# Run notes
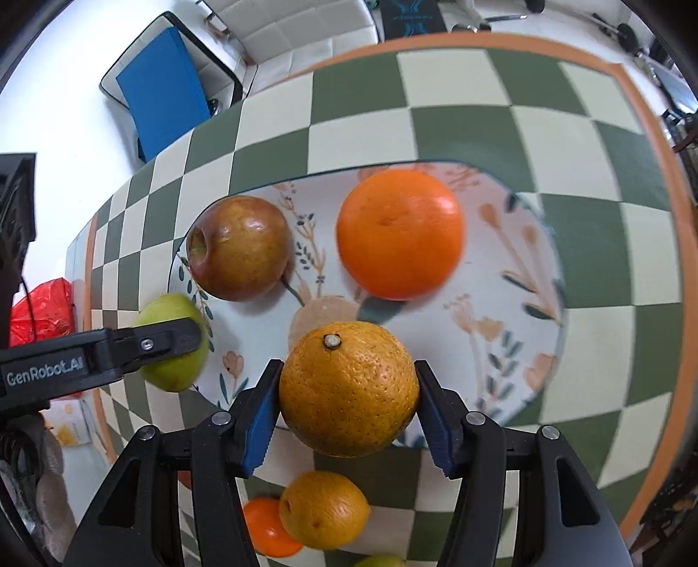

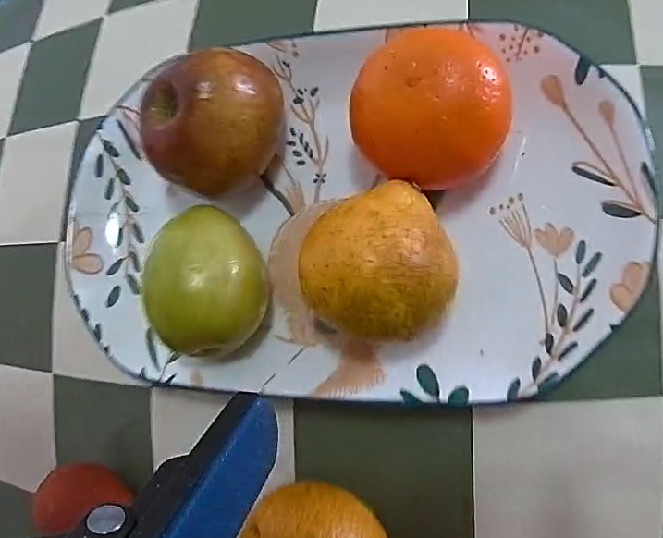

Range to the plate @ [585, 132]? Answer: 8.2 in
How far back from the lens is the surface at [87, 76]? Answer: 13.0 in
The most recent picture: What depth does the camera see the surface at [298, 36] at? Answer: 9.7 in
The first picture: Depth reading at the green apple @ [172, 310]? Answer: 5.1 in
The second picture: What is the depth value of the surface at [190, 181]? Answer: 9.0 in
